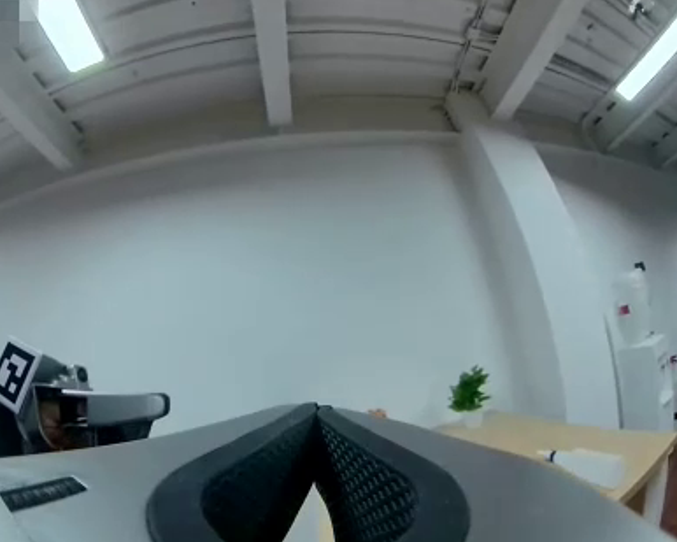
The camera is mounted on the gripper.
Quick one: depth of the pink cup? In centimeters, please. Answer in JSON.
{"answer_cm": null}
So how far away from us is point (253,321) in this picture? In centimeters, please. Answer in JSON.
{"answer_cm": 148}
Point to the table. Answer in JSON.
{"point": [530, 437]}
